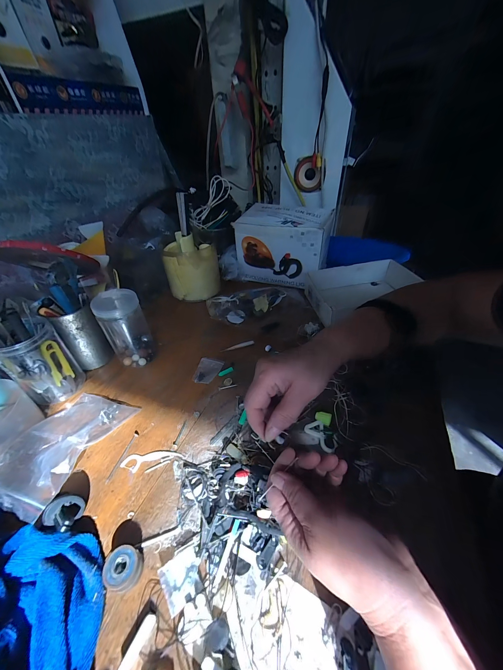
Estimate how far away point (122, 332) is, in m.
0.378
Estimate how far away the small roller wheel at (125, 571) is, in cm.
22.6
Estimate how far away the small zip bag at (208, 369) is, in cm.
41.1
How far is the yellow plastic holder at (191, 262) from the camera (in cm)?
56.7
